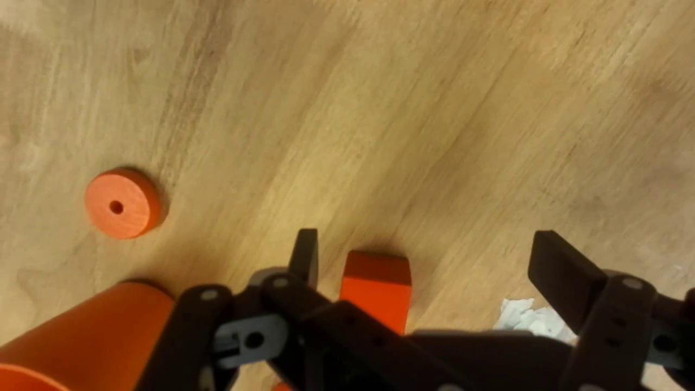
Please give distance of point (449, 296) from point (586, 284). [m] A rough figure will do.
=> 0.09
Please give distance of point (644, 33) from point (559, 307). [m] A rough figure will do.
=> 0.12
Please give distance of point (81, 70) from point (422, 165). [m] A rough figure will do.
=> 0.17
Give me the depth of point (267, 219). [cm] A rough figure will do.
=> 21
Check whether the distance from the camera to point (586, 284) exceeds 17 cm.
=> No
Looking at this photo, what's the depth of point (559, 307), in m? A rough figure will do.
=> 0.14
